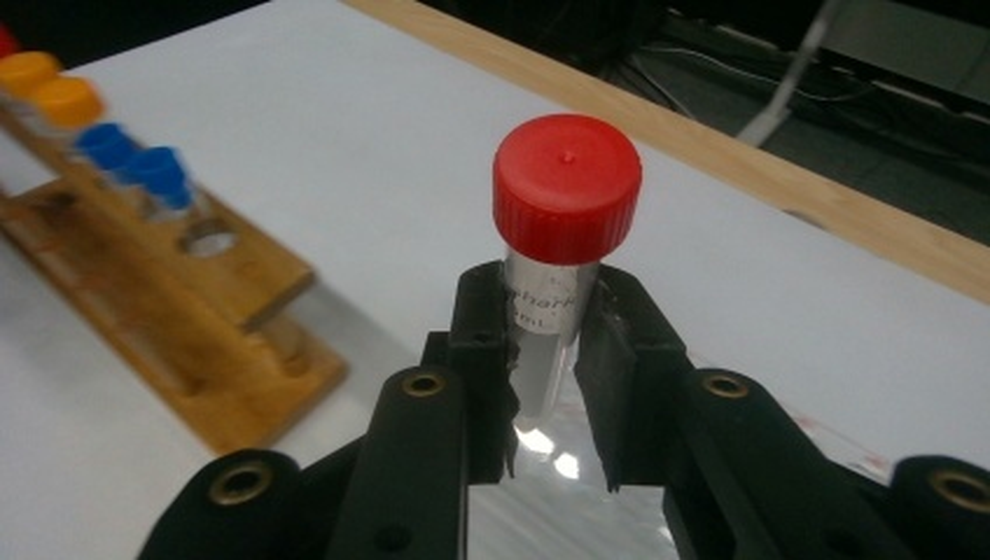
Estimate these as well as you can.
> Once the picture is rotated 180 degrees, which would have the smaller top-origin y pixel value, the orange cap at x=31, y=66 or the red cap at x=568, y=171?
the red cap
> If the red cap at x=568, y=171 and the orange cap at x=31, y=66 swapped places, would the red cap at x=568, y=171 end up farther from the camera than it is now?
yes
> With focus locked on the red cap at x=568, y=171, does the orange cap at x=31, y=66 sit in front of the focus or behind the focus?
behind the focus
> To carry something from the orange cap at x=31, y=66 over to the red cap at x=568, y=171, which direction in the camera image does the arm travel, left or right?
right
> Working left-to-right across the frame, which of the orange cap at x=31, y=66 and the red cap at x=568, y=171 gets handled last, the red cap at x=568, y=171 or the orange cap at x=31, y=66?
the red cap
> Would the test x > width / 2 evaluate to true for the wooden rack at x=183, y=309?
no
